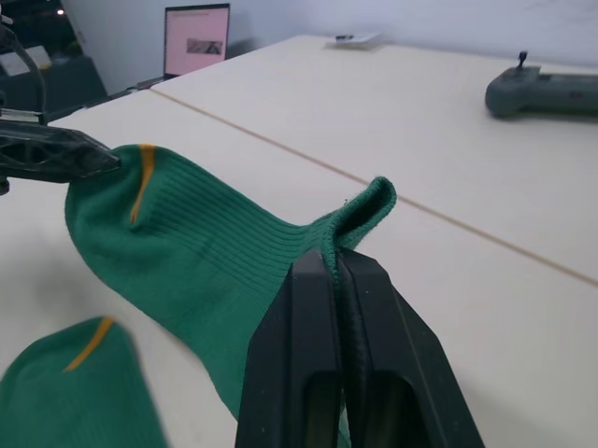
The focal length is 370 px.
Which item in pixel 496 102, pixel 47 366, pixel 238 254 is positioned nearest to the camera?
pixel 238 254

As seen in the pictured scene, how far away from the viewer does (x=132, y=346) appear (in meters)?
0.255

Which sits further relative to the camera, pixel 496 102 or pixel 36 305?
pixel 496 102

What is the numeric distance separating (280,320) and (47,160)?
0.638ft

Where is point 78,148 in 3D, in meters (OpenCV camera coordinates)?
(-0.122, -0.040, 0.201)

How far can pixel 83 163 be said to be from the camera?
0.204 meters

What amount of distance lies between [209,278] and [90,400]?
0.365 feet

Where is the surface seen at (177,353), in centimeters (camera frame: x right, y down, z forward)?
(-8.4, 9.1, 25.1)

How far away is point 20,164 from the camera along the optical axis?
0.198 meters

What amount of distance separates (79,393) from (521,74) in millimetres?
550

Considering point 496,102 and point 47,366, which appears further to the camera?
point 496,102

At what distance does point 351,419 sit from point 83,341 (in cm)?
24.4

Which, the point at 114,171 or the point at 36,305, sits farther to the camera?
the point at 36,305

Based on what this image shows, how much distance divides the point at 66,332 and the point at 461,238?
1.000 feet

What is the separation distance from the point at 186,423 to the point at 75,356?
9.1 centimetres

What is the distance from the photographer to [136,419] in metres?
0.210

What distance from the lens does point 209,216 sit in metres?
0.191

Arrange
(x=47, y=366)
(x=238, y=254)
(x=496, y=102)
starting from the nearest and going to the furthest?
(x=238, y=254)
(x=47, y=366)
(x=496, y=102)

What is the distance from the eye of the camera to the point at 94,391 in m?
0.221

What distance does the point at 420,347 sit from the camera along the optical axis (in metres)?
0.062

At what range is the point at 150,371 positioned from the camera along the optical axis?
0.245 m

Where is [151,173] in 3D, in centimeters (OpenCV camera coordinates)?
(-8.1, -2.7, 20.2)

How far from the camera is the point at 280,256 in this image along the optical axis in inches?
5.75
